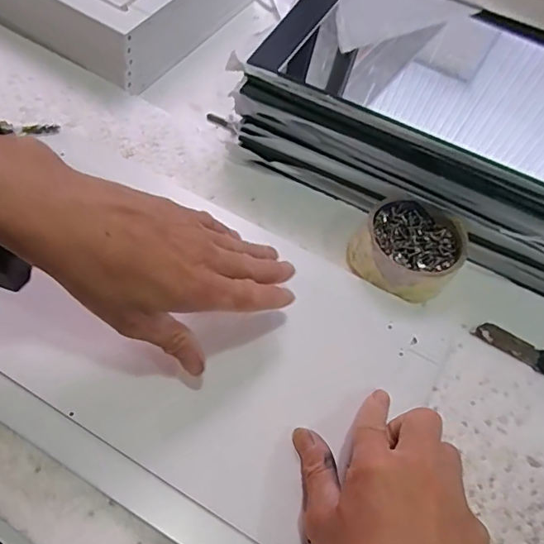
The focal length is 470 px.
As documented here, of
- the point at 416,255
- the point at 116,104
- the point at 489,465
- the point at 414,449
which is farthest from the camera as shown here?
the point at 116,104

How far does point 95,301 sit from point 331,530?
186mm

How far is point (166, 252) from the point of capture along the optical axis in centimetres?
26.3

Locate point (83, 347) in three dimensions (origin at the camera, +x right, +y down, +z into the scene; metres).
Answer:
(-0.142, 0.057, 0.326)

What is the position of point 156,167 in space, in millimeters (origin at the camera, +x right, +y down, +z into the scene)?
(-117, -99, 474)

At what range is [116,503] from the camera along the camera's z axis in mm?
281

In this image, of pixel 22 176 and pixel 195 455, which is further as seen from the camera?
pixel 195 455

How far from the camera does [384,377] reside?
367 millimetres

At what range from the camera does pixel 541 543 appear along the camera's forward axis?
33.1 cm

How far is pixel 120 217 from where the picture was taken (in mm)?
251

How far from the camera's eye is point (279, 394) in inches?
13.54

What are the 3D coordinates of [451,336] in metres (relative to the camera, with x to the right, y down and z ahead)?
(0.143, 0.058, 0.412)

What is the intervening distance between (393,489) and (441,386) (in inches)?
5.84

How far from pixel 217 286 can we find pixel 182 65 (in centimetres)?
41.0

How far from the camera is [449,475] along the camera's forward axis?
0.28 meters

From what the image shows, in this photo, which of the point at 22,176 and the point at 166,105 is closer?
the point at 22,176

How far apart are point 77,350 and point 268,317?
15.1cm

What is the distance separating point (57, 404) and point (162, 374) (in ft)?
0.26

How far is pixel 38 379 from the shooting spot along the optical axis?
1.010ft

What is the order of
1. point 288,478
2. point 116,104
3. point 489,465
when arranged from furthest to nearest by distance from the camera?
1. point 116,104
2. point 489,465
3. point 288,478

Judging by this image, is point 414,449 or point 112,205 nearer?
point 112,205

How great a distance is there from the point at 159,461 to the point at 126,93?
40.1 cm

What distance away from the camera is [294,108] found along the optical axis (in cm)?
44.7
